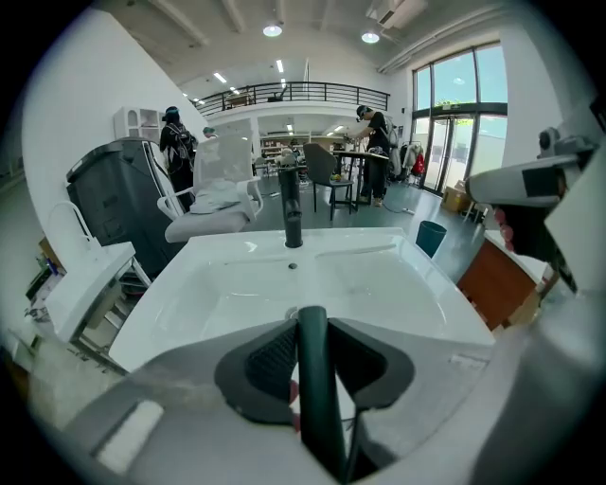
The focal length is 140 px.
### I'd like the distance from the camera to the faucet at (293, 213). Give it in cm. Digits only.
28

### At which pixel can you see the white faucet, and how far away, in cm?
Not visible

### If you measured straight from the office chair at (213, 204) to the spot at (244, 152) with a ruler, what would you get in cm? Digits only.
38

